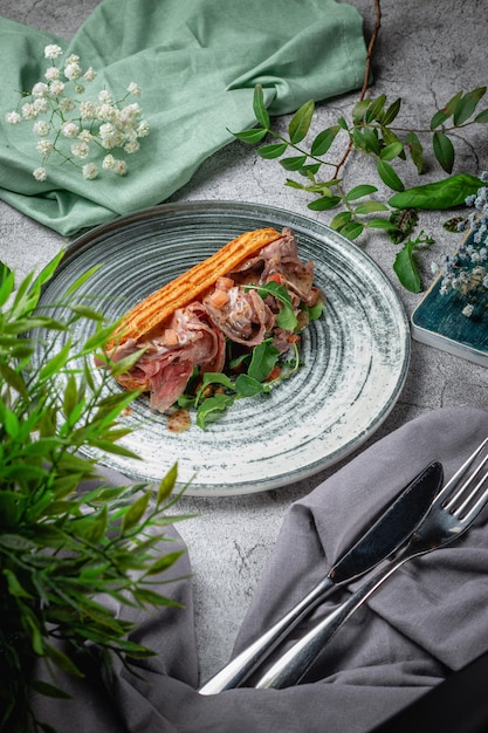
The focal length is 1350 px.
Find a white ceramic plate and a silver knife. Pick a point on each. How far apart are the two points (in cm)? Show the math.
White ceramic plate: pixel (304, 398), depth: about 93.8 cm
Silver knife: pixel (339, 574), depth: about 81.9 cm
Offset across the image: about 10.5 cm
Depth offset = 93.8 - 81.9 = 11.9 cm
Straight-line distance = sqrt(offset across the image^2 + depth offset^2) = sqrt(10.5^2 + 11.9^2) = 15.9 cm
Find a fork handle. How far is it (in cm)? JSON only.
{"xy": [321, 635], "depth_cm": 78.9}
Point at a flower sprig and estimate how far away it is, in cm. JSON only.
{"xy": [80, 118], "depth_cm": 114.4}
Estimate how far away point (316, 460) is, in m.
0.885
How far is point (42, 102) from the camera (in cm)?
113.4
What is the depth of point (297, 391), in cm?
94.3
